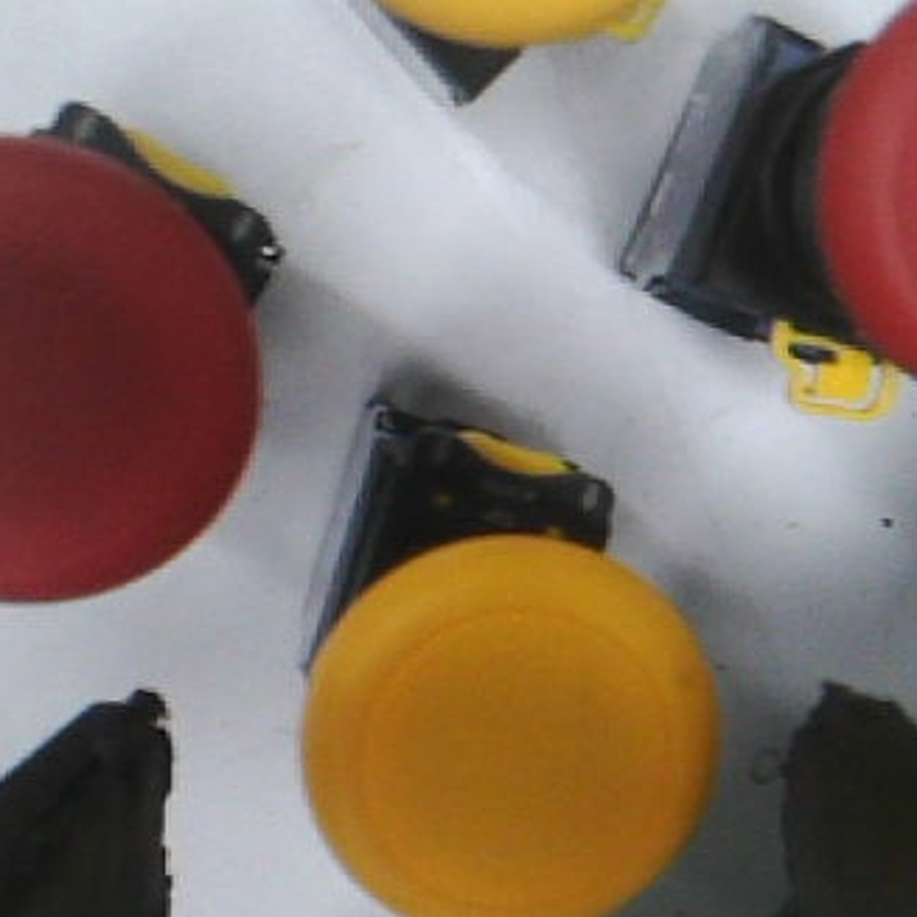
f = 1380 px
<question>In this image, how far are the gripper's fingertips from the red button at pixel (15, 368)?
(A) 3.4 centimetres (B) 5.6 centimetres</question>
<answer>B</answer>
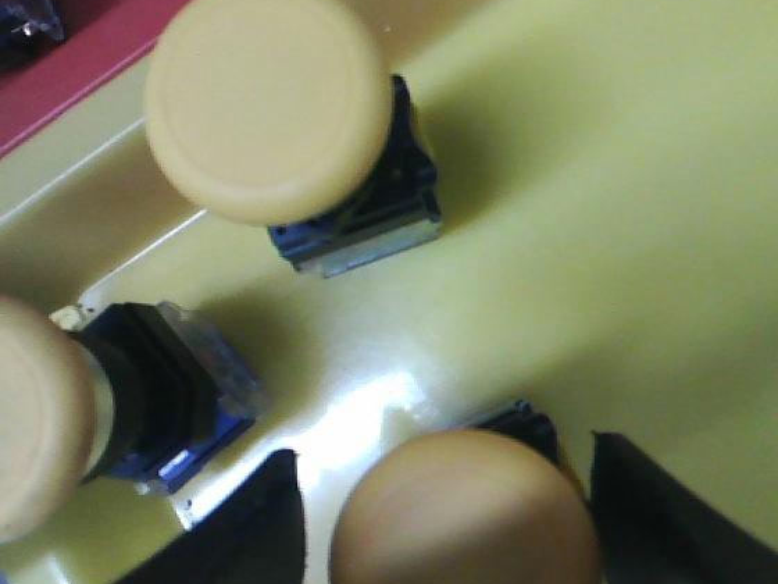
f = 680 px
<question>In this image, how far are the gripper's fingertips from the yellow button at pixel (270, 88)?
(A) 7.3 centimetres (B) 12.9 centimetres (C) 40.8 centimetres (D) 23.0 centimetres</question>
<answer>A</answer>
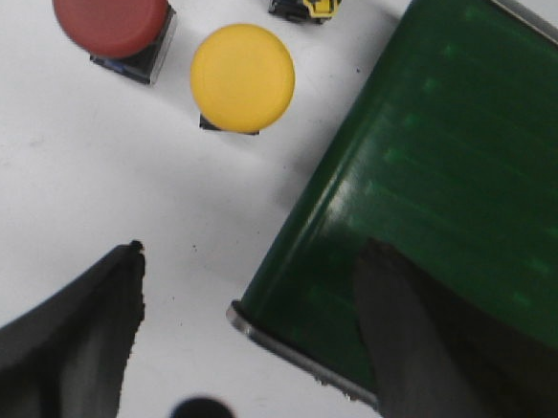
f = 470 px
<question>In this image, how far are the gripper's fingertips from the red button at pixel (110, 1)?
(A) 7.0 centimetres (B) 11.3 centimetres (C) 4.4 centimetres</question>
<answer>B</answer>
